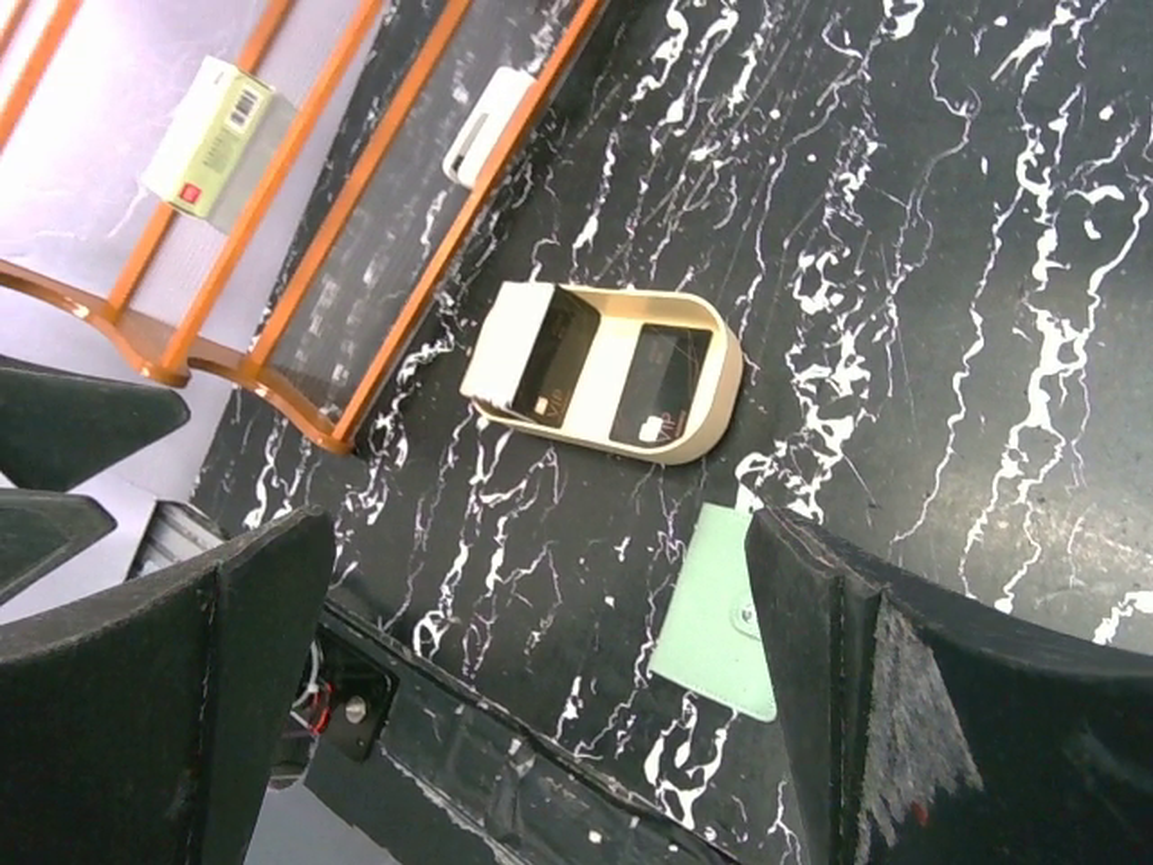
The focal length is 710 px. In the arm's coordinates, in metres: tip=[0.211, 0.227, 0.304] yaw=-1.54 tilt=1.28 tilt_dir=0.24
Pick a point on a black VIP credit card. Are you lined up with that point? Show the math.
Black VIP credit card: pixel (662, 379)
Going straight down, the gripper lands at: (850, 619)
Gap right in the picture ≈ -0.098 m
Gap up in the picture ≈ 0.159 m
Picture right, in the arm's axes = (cos(yaw), sin(yaw)) = (cos(-1.54), sin(-1.54)) = (0.031, -1.000)
Picture up, in the arm's axes = (-sin(yaw), cos(yaw)) = (1.000, 0.031)
Move = gap right · picture right + gap up · picture up = -0.098 · (0.031, -1.000) + 0.159 · (1.000, 0.031) = (0.156, 0.103) m
Goal = tip + move = (0.211, 0.227) + (0.156, 0.103) = (0.367, 0.330) m
Length of the move = √(0.156² + 0.103²) = 0.187 m
Lined up (within 0.02 m)? 0.187 ≥ 0.02, so no
